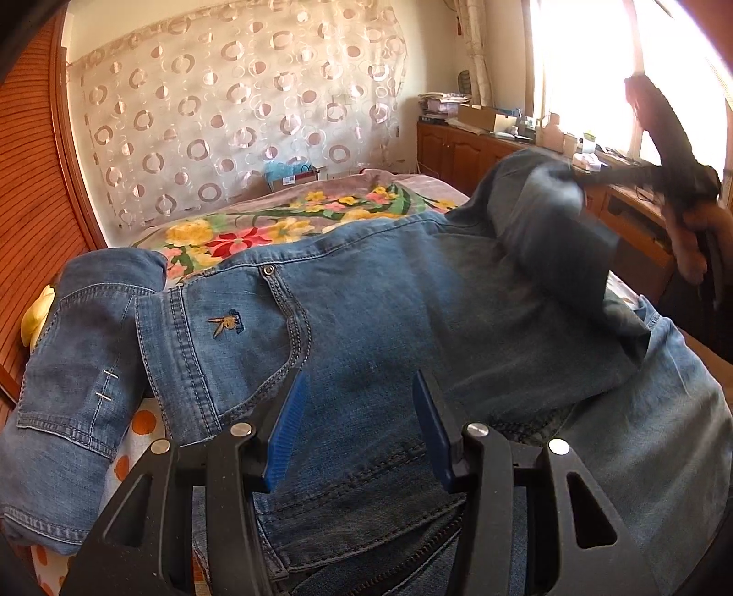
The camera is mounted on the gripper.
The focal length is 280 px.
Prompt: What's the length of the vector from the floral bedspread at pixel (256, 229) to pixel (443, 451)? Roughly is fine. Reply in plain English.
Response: Measured in 3D, the distance from the floral bedspread at pixel (256, 229) to pixel (443, 451) is 97 centimeters.

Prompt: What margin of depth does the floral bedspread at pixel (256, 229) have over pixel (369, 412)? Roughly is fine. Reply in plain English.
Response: The distance from the camera to the floral bedspread at pixel (256, 229) exceeds that to pixel (369, 412) by 77 centimeters.

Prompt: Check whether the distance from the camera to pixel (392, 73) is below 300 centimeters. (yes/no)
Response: yes

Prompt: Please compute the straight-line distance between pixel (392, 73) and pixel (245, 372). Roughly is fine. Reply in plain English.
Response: The estimated distance from pixel (245, 372) to pixel (392, 73) is 210 centimeters.

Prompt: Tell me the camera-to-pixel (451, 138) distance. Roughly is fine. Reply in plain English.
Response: The z-distance from the camera to pixel (451, 138) is 152 centimeters.

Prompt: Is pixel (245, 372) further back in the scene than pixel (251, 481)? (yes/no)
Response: yes

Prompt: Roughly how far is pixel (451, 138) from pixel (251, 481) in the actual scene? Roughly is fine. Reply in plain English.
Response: From pixel (451, 138) to pixel (251, 481) it is 195 centimeters.

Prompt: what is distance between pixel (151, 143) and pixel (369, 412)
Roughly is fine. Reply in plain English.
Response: distance from pixel (151, 143) to pixel (369, 412) is roughly 199 centimeters

